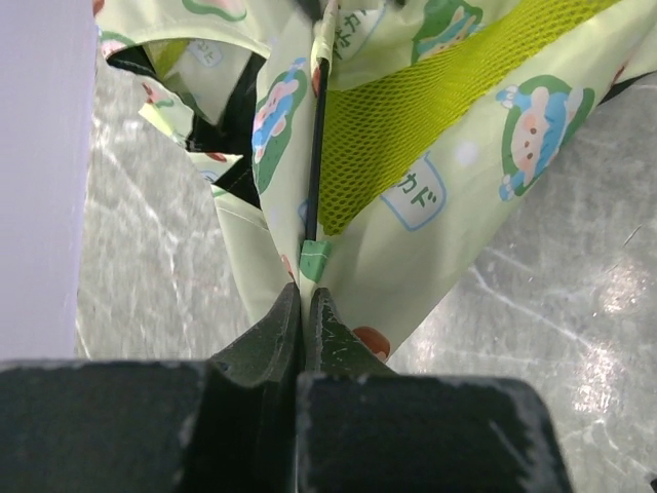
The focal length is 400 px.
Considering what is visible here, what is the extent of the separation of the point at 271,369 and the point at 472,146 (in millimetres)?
122

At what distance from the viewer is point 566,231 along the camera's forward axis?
30.4cm

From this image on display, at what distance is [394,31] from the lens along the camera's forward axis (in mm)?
209

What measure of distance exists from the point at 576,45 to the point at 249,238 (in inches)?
6.31

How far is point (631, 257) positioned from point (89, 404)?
35.1cm

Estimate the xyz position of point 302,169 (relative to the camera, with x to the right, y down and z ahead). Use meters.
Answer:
(-0.009, -0.030, 0.154)

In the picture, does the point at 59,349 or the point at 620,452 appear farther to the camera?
the point at 59,349

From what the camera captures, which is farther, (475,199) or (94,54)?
(94,54)

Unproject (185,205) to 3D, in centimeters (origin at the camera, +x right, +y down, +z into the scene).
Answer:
(-15.8, -4.8, 44.6)

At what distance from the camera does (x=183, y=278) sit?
0.453m

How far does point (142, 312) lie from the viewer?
18.96 inches

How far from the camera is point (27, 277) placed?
0.480 meters

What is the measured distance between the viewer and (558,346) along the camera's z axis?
31.0cm

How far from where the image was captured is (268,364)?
79mm

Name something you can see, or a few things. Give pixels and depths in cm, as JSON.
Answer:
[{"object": "thin pole", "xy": [316, 154], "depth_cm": 15.4}]

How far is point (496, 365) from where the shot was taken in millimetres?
329

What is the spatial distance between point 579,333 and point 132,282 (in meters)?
0.465

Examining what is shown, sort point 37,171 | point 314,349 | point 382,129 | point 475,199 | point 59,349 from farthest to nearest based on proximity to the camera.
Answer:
point 59,349
point 37,171
point 382,129
point 475,199
point 314,349
